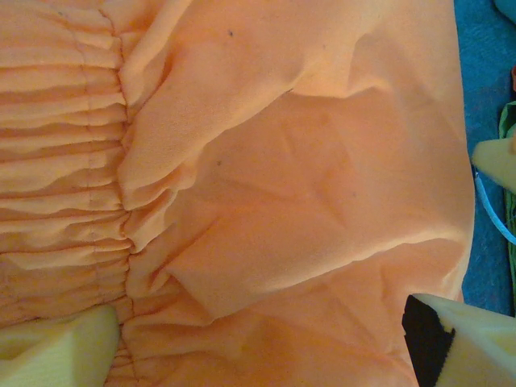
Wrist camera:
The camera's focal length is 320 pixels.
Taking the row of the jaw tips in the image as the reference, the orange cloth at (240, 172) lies above it.
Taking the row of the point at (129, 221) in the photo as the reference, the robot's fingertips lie below it.
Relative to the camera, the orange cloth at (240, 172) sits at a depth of 11 cm.
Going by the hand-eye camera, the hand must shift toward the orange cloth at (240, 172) up.
